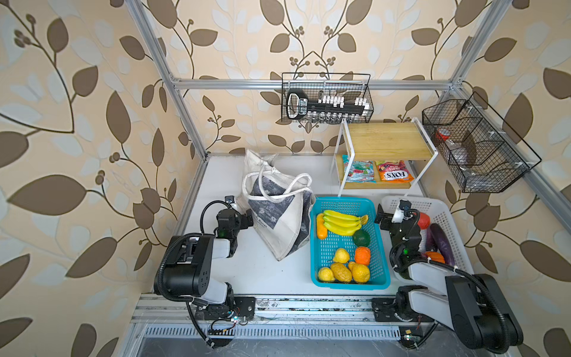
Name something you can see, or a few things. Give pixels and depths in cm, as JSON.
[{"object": "green banana bunch", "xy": [337, 222], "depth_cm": 91.6}, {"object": "plastic bottle red cap", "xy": [457, 153], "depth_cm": 72.6}, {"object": "yellow bumpy lemon", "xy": [340, 271], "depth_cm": 79.2}, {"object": "red green candy bag", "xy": [361, 171], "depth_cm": 90.4}, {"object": "green avocado", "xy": [361, 238], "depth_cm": 85.6}, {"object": "white wooden shelf rack", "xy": [366, 141], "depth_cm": 81.8}]
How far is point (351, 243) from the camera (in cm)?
91.0
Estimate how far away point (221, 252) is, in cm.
62.9
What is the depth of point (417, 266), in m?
0.610
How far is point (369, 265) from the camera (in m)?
0.834
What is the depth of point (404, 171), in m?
0.915
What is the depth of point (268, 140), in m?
1.190
